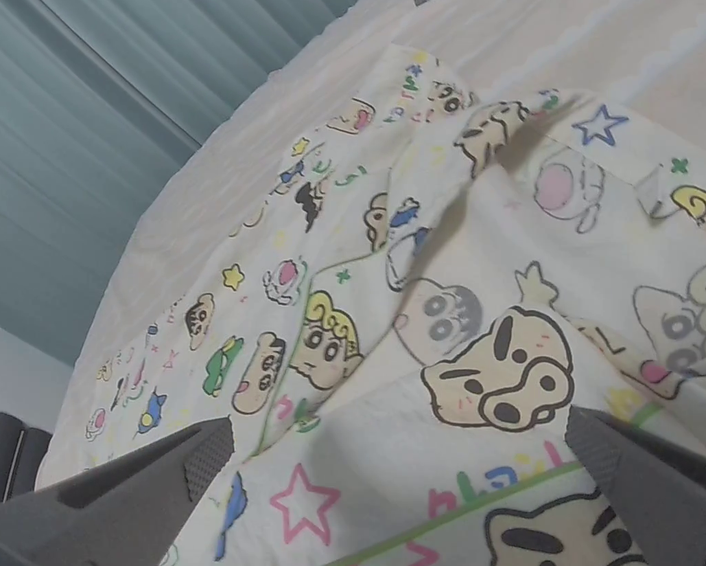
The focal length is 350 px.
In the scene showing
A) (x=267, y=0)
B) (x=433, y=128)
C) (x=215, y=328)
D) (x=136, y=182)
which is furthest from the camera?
(x=136, y=182)

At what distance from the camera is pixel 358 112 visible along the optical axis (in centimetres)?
24.1

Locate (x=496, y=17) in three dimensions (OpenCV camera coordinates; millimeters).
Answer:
(130, -246, 260)

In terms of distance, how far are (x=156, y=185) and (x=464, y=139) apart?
5.322 feet

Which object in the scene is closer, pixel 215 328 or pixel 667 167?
pixel 667 167

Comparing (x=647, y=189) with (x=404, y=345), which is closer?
(x=647, y=189)

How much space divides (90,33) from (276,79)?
868mm

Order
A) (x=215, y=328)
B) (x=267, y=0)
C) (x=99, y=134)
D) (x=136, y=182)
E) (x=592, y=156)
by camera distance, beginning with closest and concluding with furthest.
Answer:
(x=592, y=156)
(x=215, y=328)
(x=267, y=0)
(x=99, y=134)
(x=136, y=182)

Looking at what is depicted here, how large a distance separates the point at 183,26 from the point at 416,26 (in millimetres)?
1188

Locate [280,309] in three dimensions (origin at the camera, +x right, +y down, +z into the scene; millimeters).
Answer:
(-48, 18, 237)

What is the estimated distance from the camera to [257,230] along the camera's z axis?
0.287 m

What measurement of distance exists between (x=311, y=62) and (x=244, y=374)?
0.731 meters

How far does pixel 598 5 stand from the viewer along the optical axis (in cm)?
17.4

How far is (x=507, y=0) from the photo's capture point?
269 mm

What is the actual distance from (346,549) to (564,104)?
0.203 meters

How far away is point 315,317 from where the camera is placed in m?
0.180

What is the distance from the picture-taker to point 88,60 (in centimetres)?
105.2

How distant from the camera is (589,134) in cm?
13.2

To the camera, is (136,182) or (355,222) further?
(136,182)

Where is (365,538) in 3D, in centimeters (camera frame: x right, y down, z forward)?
(0.2, 7.7, 9.6)

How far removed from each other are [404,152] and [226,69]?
136.9cm

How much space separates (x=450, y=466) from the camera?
0.096m

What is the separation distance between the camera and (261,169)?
462 mm
